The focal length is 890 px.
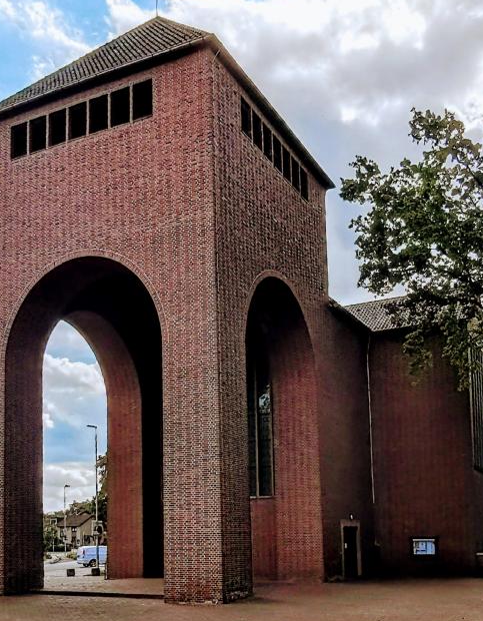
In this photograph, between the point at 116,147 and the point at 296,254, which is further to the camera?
the point at 296,254

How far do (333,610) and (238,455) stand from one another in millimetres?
4377

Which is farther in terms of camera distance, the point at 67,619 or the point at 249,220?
the point at 249,220

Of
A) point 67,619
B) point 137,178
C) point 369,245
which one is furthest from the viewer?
point 369,245

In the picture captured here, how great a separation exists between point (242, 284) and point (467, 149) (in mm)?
8542

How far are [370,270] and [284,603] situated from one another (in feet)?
36.2

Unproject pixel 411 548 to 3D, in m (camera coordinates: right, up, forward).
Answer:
(6.28, -8.80, 33.34)

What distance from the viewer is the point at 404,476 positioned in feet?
111

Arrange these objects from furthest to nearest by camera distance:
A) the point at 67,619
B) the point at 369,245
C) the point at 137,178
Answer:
the point at 369,245, the point at 137,178, the point at 67,619

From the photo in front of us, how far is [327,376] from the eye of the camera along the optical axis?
1178 inches

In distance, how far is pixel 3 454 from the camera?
23.7 m

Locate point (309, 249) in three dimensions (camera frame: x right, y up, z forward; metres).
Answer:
(2.28, 2.06, 29.84)

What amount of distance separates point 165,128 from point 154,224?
264cm

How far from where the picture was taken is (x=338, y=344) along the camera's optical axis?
31.7m

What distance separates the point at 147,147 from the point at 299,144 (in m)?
7.56

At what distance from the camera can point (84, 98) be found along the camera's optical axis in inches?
978

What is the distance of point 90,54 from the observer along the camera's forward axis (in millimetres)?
27294

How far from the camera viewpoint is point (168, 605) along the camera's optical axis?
20.4 meters

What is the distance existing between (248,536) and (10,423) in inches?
283

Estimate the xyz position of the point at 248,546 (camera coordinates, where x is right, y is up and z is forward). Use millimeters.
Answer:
(170, -5803, 22126)

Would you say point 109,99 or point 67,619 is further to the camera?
point 109,99

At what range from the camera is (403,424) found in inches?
1342

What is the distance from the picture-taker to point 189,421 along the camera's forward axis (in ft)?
70.4
